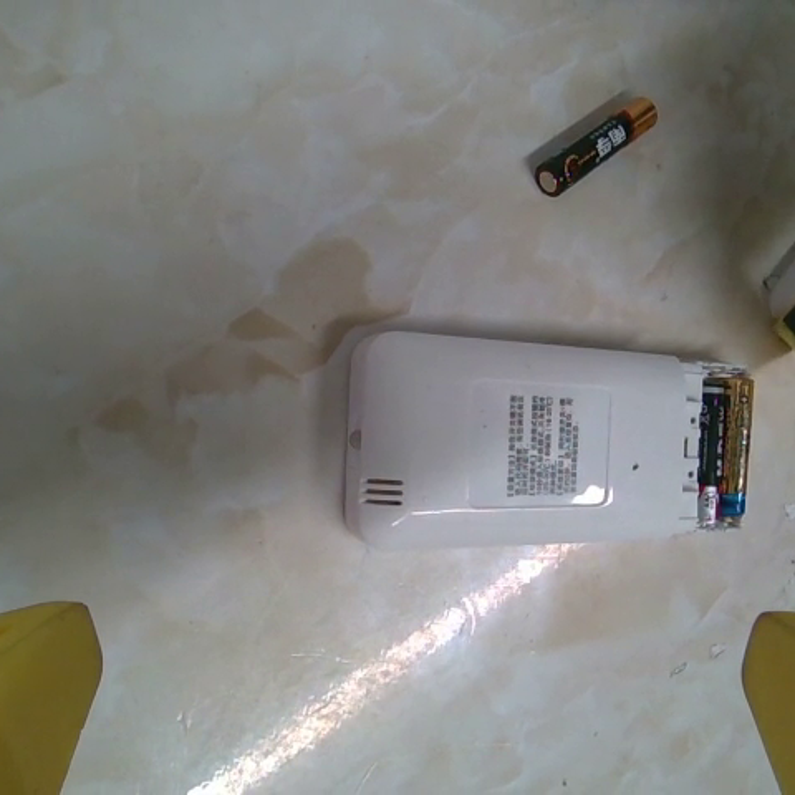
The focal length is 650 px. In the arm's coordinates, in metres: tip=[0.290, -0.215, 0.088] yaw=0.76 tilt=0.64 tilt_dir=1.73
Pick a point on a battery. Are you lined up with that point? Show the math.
Battery: pixel (565, 166)
Spot straight below the gripper: (305, 555)
Error right in the image ≈ 0.068 m
Error up in the image ≈ 0.105 m
Image right, in the arm's axes = (cos(yaw), sin(yaw)) = (cos(0.76), sin(0.76)) = (0.725, 0.689)
Image up, in the arm's axes = (-sin(yaw), cos(yaw)) = (-0.689, 0.725)
Move = error right × image right + error up × image up = 0.068 × (0.725, 0.689) + 0.105 × (-0.689, 0.725) = (-0.023, 0.123) m
Target = tip + move = (0.290, -0.215) + (-0.023, 0.123) = (0.267, -0.092) m
Distance to move = √((-0.023)² + 0.123²) = 0.125 m
Lined up (within 0.02 m)? 0.125 ≥ 0.02, so no
